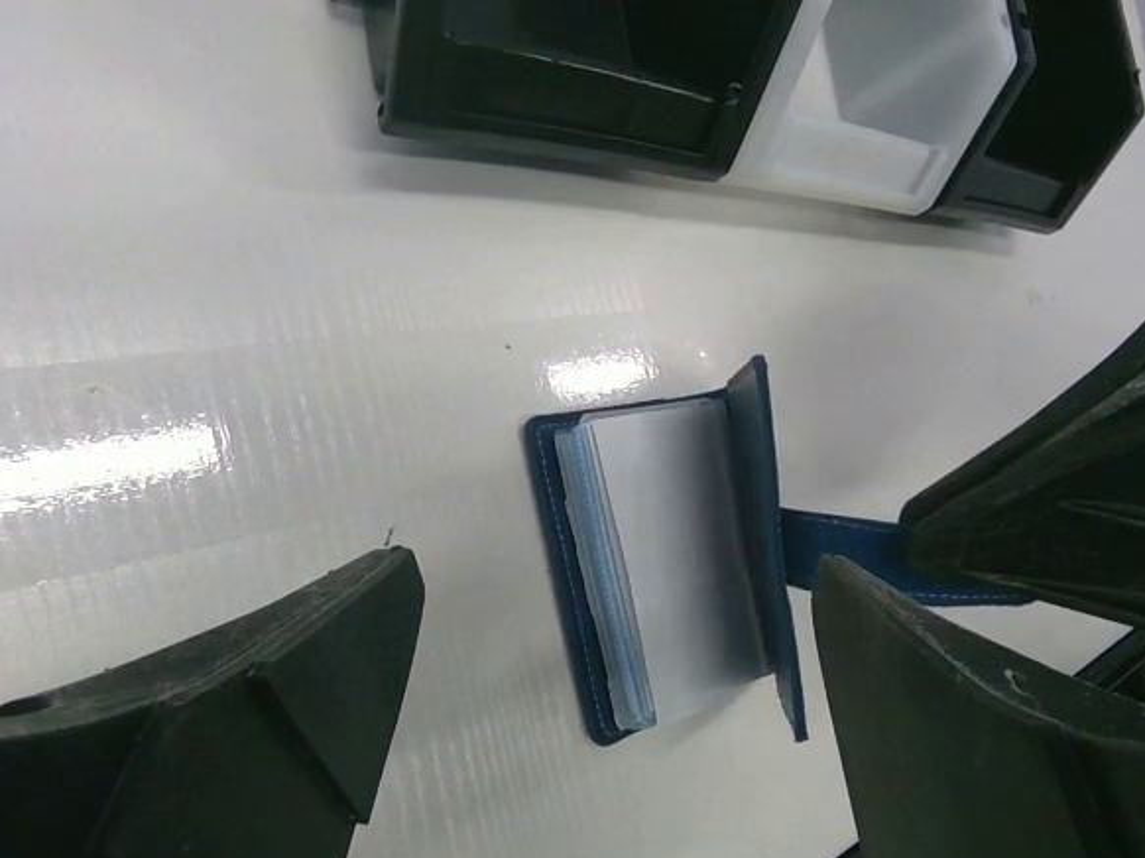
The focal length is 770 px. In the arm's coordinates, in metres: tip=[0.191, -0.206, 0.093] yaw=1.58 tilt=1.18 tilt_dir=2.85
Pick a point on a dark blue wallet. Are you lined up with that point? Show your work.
Dark blue wallet: pixel (783, 542)
Spot straight below the gripper: (447, 582)
Error right in the picture: about 0.080 m
Error up in the picture: about 0.012 m
Picture right, in the arm's axes = (cos(yaw), sin(yaw)) = (cos(1.58), sin(1.58)) = (-0.009, 1.000)
Picture up, in the arm's axes = (-sin(yaw), cos(yaw)) = (-1.000, -0.009)
Move = error right * picture right + error up * picture up = 0.080 * (-0.009, 1.000) + 0.012 * (-1.000, -0.009) = (-0.013, 0.080) m
New position = tip + move = (0.191, -0.206) + (-0.013, 0.080) = (0.178, -0.126) m
Distance to move = sqrt((-0.013)^2 + 0.080^2) = 0.081 m
Lined up (within 0.02 m)? 0.081 >= 0.02, so no
